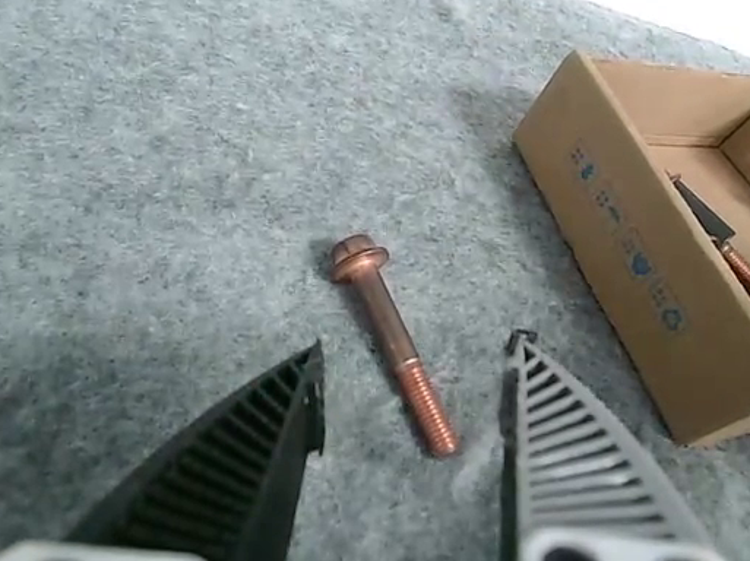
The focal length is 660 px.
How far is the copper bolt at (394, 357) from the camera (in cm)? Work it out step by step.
True span ≈ 7.7 cm
Edges: (348, 236), (431, 454)
Span in the image = √((431 - 348)² + (454 - 236)²) = 233 px
Depth = focal length × true span / span in the image = 660 × 7.7 / 233 = 21.8 cm
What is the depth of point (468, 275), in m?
0.26
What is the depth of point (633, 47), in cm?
44.6
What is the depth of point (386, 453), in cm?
20.0
